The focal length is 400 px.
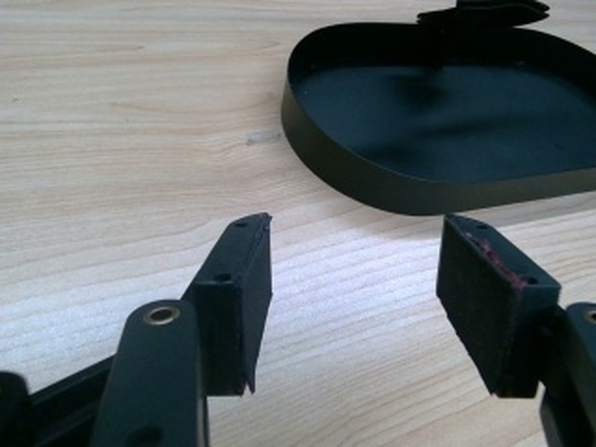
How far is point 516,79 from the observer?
34.0cm

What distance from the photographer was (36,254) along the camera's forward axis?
0.579ft

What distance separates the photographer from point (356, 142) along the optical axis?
0.25 meters

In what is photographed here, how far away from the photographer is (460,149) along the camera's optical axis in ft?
0.88

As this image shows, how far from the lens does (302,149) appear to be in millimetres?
233

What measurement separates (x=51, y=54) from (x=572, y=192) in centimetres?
34.8

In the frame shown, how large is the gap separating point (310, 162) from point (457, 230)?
14.9 centimetres

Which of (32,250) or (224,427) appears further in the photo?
(32,250)

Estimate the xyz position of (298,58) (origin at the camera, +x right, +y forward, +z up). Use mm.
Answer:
(1, 265, 109)

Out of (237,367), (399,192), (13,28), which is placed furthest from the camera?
(13,28)

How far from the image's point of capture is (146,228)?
19.4 centimetres

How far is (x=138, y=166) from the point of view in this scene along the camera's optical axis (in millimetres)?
214

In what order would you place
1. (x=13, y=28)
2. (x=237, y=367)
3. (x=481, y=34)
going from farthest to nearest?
(x=481, y=34), (x=13, y=28), (x=237, y=367)

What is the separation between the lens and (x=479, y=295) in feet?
0.27

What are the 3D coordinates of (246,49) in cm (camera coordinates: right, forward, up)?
(-3.7, 29.6, 12.8)

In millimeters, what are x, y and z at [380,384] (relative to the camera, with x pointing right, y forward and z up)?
(35, 169, -68)

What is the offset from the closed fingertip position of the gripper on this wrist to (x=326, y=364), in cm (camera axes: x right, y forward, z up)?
(-0.3, 5.9, -5.3)

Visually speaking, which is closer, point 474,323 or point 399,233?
point 474,323

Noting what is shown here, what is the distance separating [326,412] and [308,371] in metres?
0.02

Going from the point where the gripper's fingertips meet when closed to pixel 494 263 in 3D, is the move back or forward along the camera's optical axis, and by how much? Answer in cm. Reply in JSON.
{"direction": "back", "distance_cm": 3.5}

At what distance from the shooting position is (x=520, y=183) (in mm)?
227

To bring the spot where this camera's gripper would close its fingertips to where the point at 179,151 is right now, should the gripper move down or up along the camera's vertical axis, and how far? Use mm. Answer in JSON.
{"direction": "up", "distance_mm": 46}

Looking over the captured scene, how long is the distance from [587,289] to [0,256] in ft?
0.96

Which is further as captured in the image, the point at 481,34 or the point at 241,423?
the point at 481,34

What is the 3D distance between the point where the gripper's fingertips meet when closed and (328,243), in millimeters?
96

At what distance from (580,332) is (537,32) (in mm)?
365

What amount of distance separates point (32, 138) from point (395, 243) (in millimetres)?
197
